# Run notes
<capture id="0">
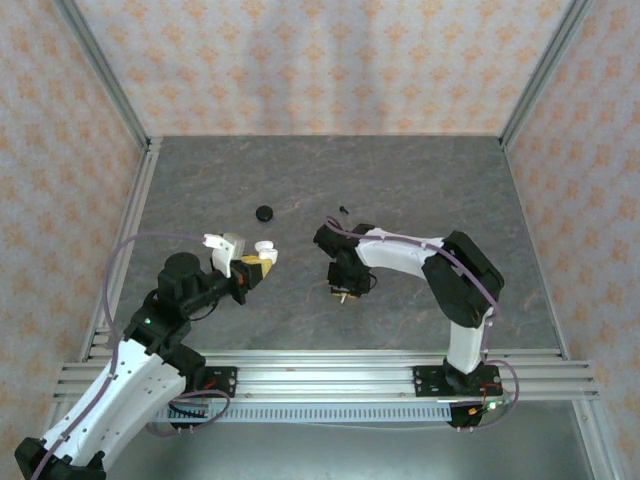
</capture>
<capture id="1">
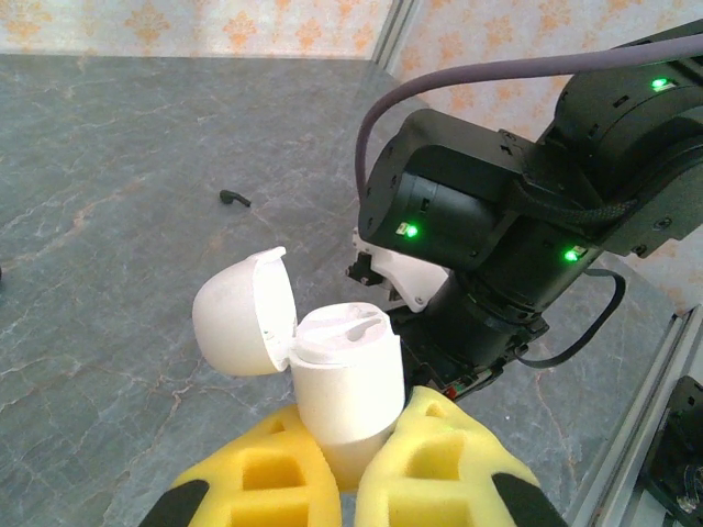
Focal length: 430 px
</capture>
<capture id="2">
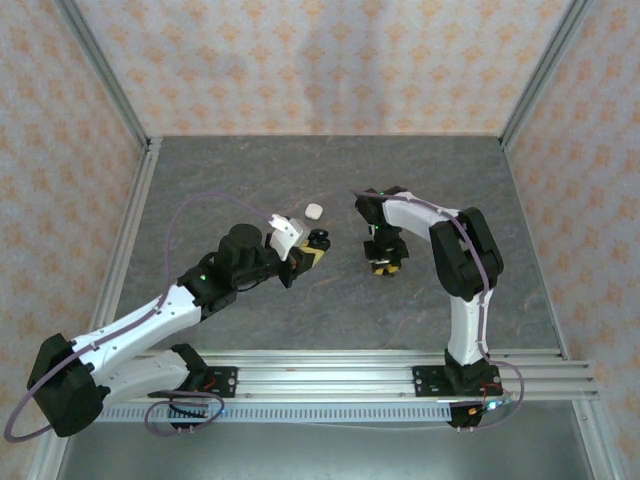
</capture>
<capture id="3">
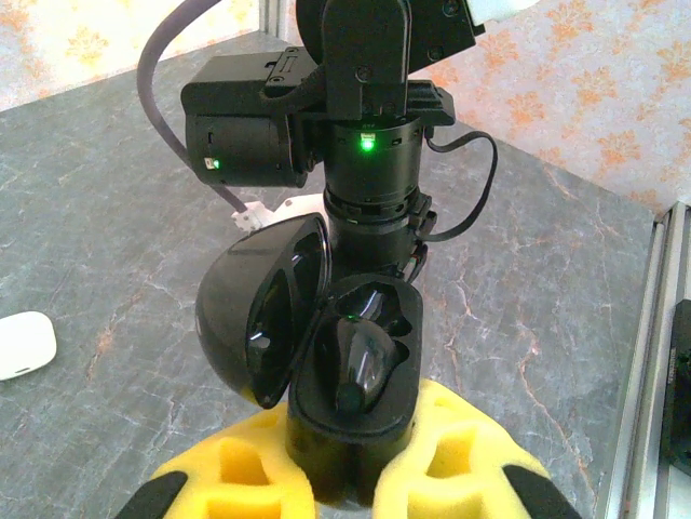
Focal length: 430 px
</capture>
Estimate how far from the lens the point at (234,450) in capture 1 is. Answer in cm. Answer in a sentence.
It's roughly 7.1 cm from the lens.
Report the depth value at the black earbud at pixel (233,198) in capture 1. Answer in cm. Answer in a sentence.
I'd estimate 44.0 cm.
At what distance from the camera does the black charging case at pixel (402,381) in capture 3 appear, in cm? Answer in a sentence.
The camera is 7.1 cm from the black charging case at pixel (402,381) in capture 3.
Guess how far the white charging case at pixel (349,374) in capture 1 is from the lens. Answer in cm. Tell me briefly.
Somewhere near 7.1 cm.
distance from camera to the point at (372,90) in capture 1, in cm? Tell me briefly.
Around 77.6 cm.
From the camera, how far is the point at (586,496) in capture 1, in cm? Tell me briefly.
Estimated at 35.6 cm.
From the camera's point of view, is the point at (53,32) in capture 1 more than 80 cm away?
no
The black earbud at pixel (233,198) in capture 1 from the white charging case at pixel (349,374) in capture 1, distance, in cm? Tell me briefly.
~39.6 cm
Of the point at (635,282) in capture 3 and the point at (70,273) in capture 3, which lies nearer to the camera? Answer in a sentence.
The point at (70,273) in capture 3 is nearer the lens.
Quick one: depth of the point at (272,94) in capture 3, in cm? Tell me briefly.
20.5 cm.
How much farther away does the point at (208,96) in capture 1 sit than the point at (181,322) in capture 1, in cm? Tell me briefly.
Roughly 23.7 cm.
